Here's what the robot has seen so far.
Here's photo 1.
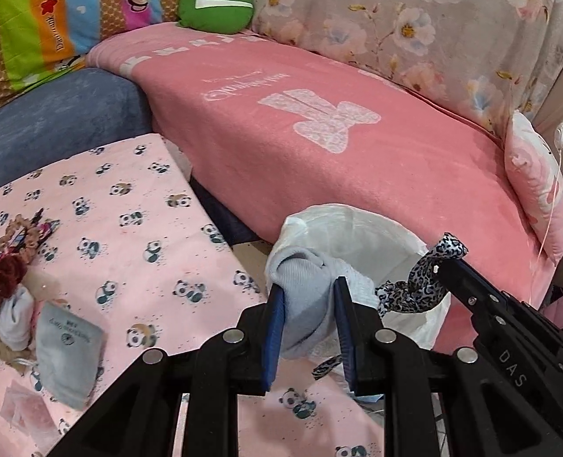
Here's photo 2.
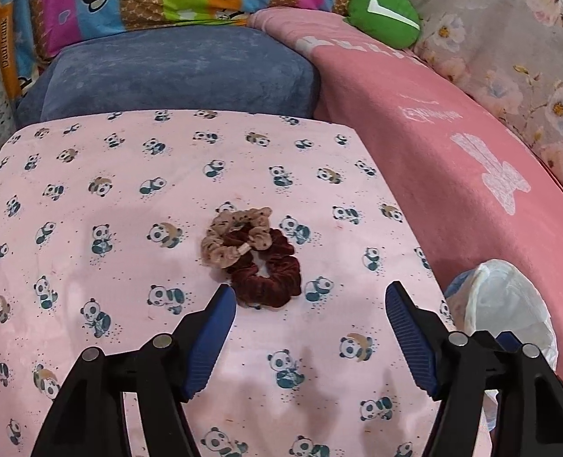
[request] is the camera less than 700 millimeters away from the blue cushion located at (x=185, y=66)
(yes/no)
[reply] Yes.
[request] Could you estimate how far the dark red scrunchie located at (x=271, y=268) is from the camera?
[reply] 250 millimeters.
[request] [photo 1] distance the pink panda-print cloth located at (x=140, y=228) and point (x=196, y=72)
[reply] 469 millimeters.
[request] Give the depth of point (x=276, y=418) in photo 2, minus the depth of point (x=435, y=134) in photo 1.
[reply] -434 millimeters.
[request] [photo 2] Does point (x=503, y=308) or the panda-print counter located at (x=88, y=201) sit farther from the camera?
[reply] Point (x=503, y=308).
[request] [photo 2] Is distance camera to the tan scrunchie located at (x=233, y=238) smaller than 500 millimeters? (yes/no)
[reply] Yes.
